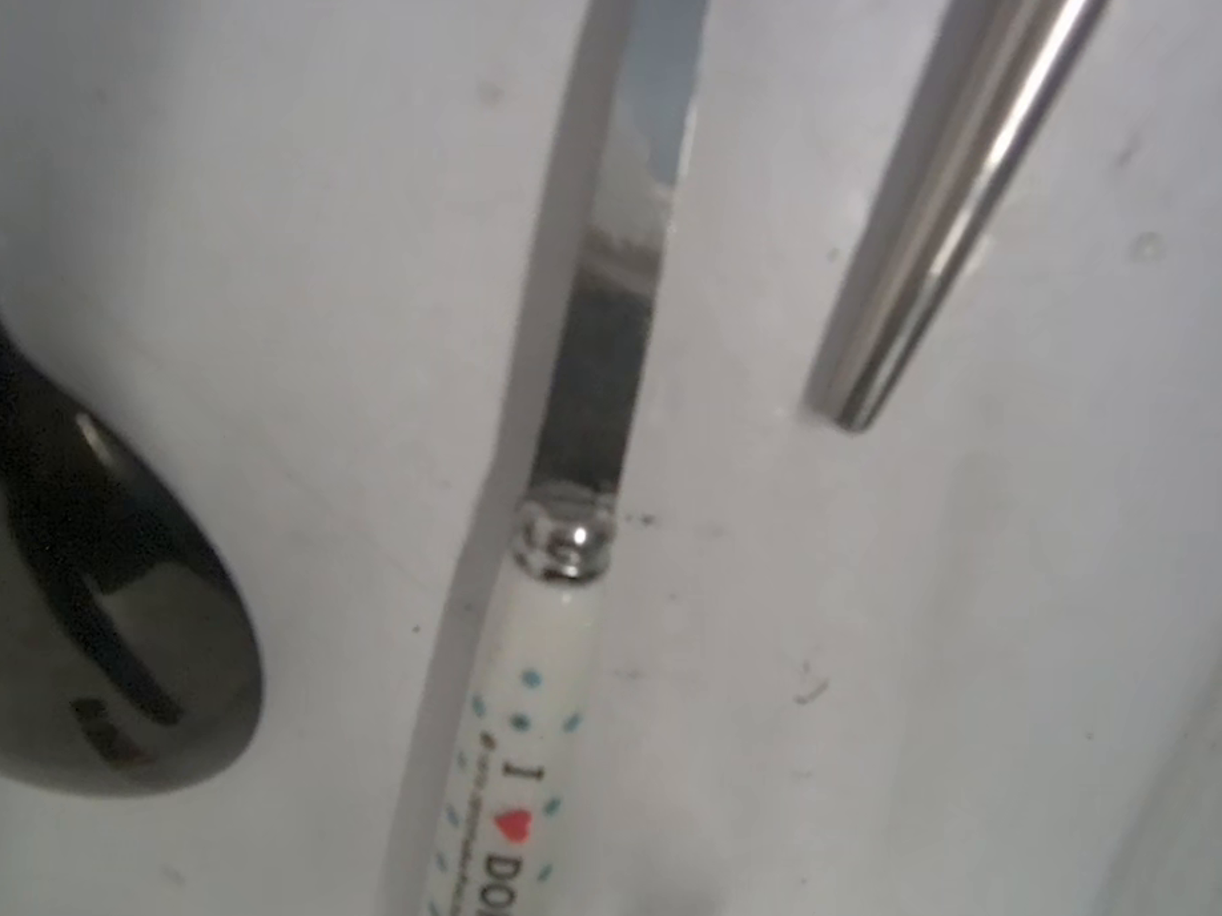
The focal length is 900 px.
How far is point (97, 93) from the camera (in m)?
0.061
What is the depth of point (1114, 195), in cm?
6.8
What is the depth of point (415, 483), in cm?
7.7
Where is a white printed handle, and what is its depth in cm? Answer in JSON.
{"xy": [477, 872], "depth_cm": 8.9}
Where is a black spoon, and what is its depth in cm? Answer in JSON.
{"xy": [13, 623], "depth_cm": 8.2}
